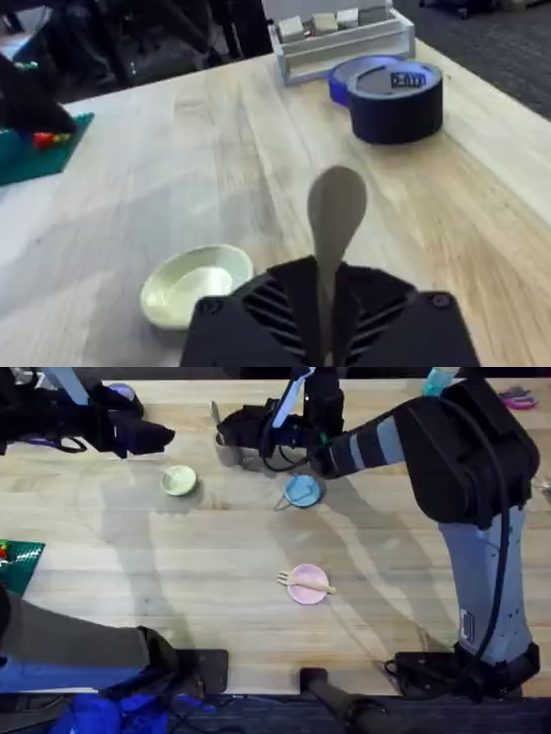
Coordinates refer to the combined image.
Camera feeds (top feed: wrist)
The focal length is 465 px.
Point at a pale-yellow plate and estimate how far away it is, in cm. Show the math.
Pixel: (193, 282)
Edge pixels: (147, 317), (236, 247)
Span in the image = √((236 − 147)² + (317 − 247)²) = 113 px
Actual span ≈ 7.7 cm
Depth = focal length × actual span / span in the image = 465 × 7.7 / 113 = 31.7 cm
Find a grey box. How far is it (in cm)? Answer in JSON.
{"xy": [339, 37], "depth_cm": 61.7}
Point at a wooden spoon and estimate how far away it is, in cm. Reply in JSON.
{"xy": [334, 227], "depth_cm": 17.4}
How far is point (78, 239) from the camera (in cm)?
41.1
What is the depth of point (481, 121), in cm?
45.5
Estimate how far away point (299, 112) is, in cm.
54.4
